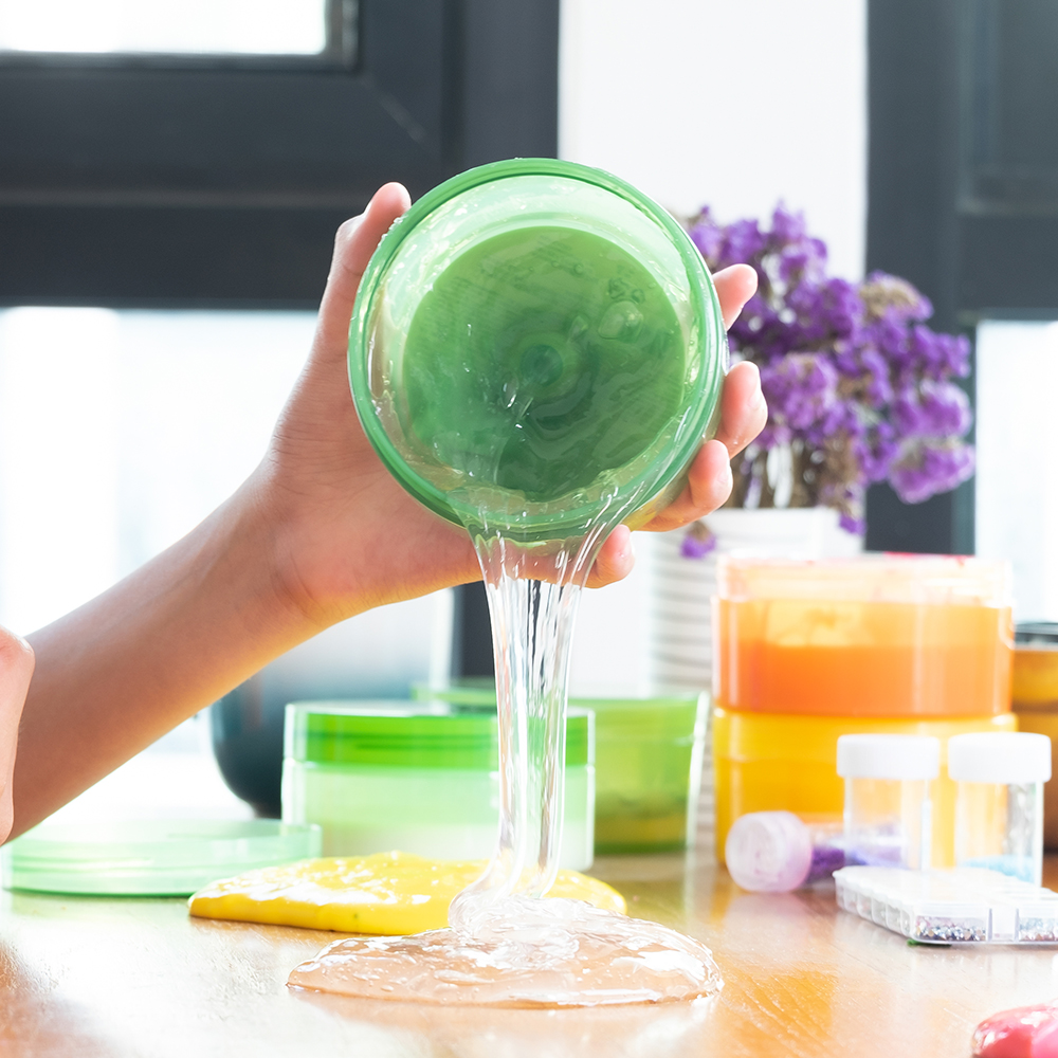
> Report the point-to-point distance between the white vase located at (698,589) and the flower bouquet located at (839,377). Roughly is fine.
11 cm.
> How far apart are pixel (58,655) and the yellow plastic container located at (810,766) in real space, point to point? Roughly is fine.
24 cm.
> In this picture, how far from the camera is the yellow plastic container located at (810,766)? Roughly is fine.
73 cm.
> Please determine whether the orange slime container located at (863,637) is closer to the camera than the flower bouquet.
Yep.
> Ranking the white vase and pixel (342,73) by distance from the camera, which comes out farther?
Pixel (342,73).
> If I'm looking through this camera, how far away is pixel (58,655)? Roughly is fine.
70 cm.
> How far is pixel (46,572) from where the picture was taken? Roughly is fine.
107 cm.
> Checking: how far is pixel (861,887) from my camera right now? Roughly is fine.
65 cm.
